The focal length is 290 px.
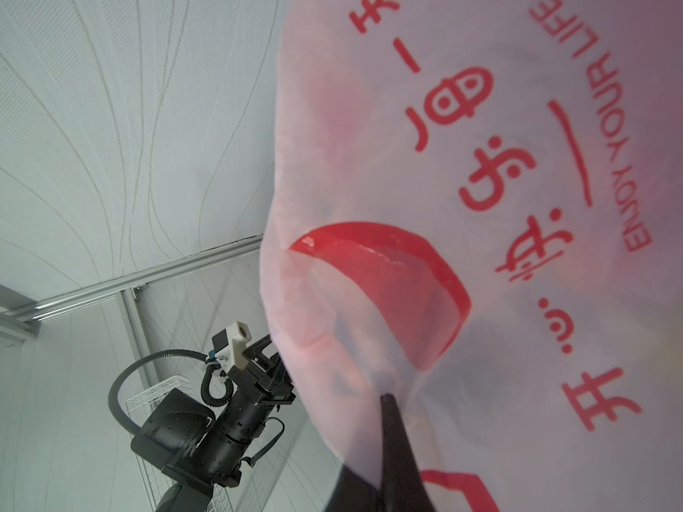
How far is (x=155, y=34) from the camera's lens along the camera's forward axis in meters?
0.371

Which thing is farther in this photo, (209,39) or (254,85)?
(254,85)

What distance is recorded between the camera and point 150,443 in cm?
38.0

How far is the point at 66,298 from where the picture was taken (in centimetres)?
73.8

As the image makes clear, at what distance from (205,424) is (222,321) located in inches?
17.78

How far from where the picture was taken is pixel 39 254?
1.946 ft

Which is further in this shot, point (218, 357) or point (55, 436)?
point (55, 436)

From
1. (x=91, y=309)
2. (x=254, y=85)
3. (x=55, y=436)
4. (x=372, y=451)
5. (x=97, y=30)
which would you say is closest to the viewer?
(x=372, y=451)

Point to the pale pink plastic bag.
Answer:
(532,177)

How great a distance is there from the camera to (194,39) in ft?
1.289

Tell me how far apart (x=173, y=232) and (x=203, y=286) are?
0.603ft

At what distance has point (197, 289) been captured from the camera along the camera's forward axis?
84.7 centimetres

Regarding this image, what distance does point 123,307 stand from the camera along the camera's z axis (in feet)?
2.561

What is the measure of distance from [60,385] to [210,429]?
1.693ft

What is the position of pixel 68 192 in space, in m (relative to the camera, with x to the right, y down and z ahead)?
(-0.427, -0.095, 0.506)

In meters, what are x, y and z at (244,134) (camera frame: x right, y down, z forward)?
(-0.179, -0.215, 0.567)

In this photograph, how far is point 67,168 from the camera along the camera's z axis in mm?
471

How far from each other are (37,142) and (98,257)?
31.5cm
